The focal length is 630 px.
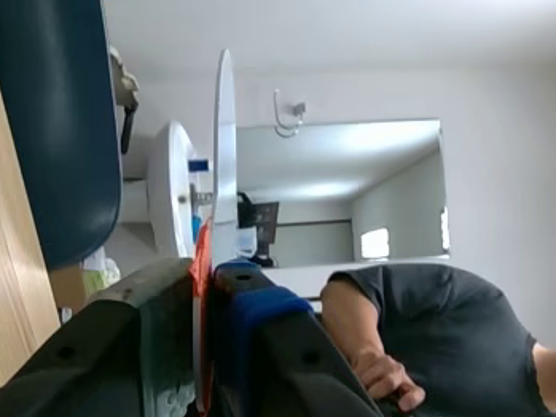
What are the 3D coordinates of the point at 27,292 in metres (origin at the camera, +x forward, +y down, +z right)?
(0.544, 0.074, -0.223)

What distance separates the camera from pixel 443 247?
2.739 meters

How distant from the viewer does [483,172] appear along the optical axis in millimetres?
2762

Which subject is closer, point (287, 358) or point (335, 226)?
point (287, 358)

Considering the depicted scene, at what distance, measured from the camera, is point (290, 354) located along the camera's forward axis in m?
0.093

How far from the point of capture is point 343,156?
2961 millimetres

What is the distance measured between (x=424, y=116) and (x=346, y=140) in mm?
354

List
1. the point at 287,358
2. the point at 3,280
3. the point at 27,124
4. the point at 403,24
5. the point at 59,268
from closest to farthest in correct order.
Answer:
the point at 287,358 → the point at 3,280 → the point at 27,124 → the point at 59,268 → the point at 403,24

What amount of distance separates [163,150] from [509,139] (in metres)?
1.507

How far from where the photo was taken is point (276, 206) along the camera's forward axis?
10.465 ft

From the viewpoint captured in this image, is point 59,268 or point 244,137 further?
point 244,137

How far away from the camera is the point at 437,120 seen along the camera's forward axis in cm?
277.5

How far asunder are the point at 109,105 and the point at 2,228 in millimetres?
183

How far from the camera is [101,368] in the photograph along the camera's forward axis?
87mm

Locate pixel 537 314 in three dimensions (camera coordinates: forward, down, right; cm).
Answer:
(270.1, 46.4, 113.3)

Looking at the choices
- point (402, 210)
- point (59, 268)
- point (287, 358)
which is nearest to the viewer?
point (287, 358)

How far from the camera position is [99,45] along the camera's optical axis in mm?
604

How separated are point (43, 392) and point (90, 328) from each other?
1.9 cm

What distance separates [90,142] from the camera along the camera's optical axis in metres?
0.613

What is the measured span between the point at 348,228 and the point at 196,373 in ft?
10.250

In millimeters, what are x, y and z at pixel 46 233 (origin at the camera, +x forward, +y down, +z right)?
(599, 24, -224)

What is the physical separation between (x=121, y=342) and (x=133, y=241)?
2.432 metres
